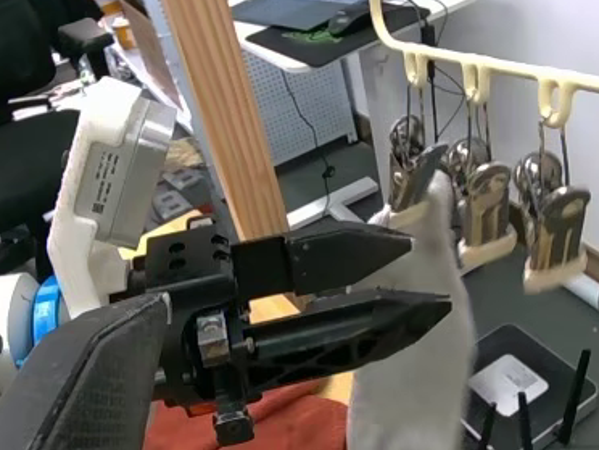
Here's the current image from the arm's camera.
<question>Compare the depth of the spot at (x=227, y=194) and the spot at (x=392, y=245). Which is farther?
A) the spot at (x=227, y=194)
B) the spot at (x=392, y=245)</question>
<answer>A</answer>
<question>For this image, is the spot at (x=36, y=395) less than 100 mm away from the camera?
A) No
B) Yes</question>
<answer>B</answer>
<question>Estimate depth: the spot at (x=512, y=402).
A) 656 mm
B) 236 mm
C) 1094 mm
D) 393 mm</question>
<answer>C</answer>
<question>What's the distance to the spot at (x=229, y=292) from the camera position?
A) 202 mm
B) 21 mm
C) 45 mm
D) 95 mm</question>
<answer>A</answer>
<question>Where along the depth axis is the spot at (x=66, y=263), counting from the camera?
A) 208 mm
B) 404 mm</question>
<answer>A</answer>
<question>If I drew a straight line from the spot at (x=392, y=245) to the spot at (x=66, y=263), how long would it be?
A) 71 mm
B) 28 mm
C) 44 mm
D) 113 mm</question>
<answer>D</answer>
